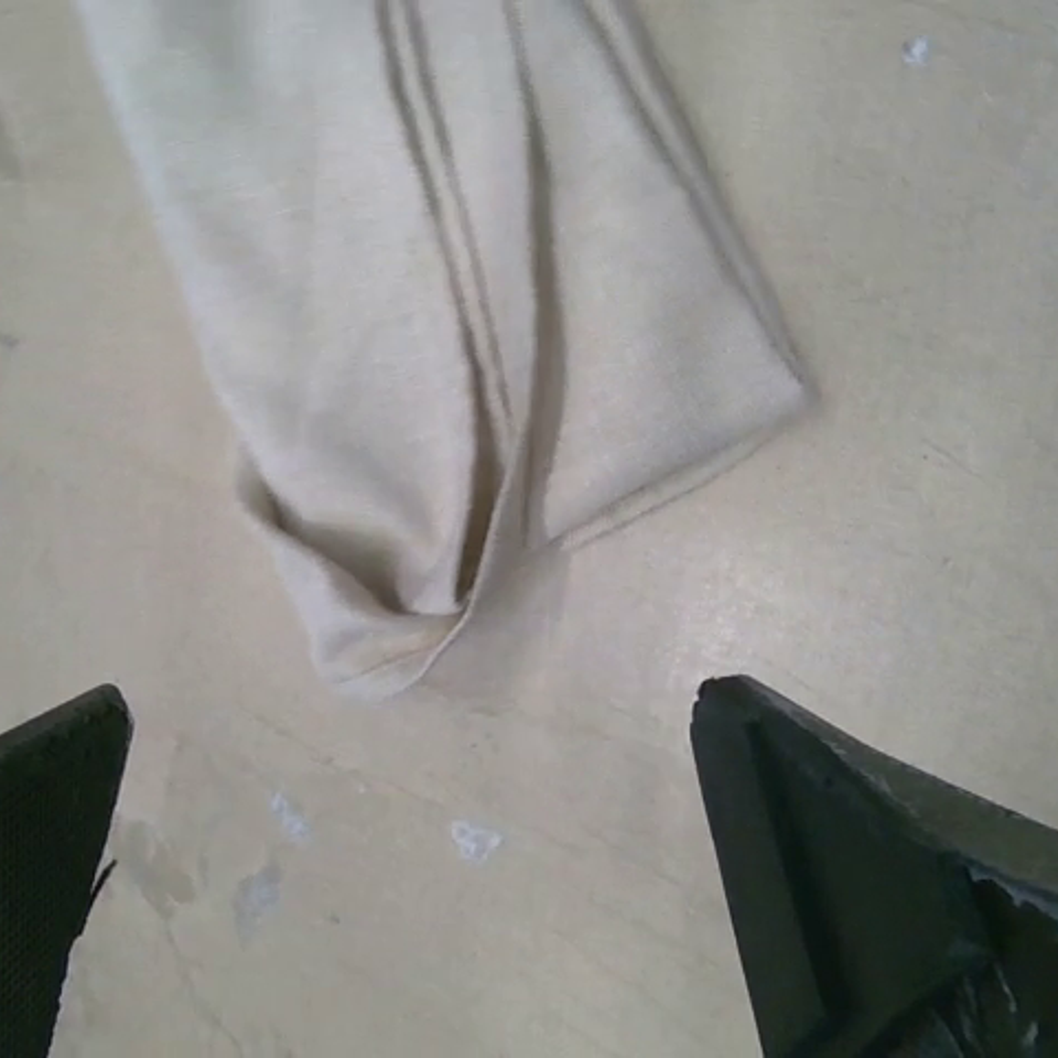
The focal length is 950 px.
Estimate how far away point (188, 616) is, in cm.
32.6
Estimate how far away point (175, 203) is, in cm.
28.2
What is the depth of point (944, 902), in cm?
7.8
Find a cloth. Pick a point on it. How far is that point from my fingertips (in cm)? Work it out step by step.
Where the fingertips would meet: at (425, 698), depth ≈ 14.8 cm
Cloth: at (490, 331), depth ≈ 26.6 cm
Ahead = object depth - fingertip depth = 26.6 - 14.8 = 11.8 cm
Right of the fingertips ≈ 1.2 cm
Down from the fingertips ≈ -8.3 cm
Distance = sqrt(ahead^2 + right^2 + down^2) = sqrt(11.8^2 + 1.2^2 + (-8.3)^2) = 14.5 cm
